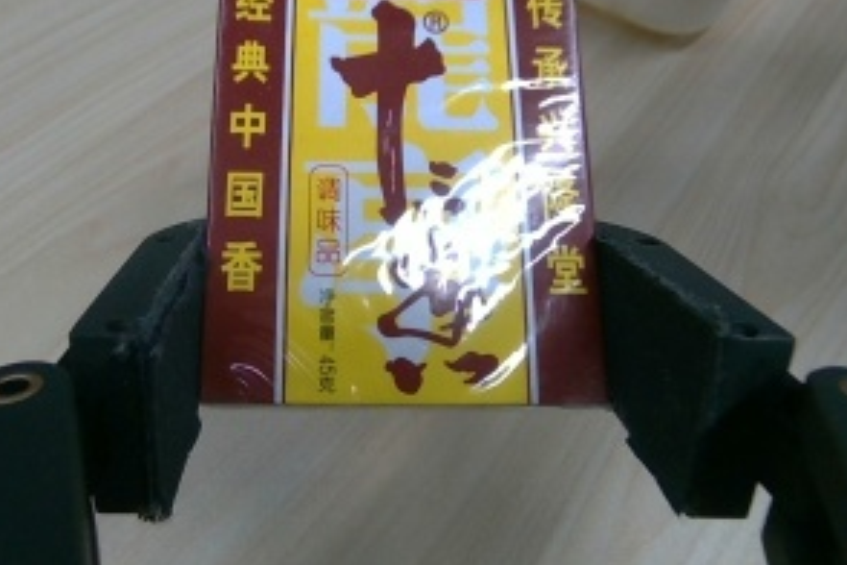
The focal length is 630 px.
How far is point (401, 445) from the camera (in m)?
0.171
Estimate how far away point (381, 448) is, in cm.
17.1
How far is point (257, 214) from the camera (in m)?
0.085
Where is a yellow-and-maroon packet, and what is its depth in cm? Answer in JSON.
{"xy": [404, 278], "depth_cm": 8.2}
